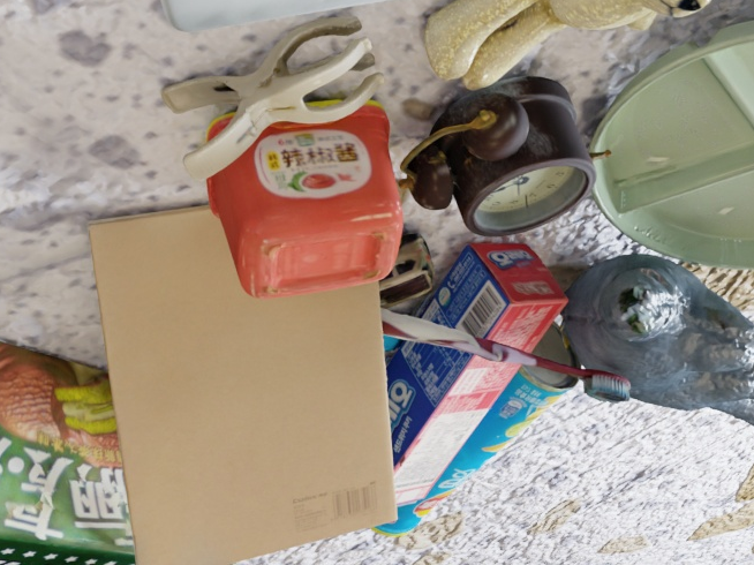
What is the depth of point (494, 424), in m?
0.749
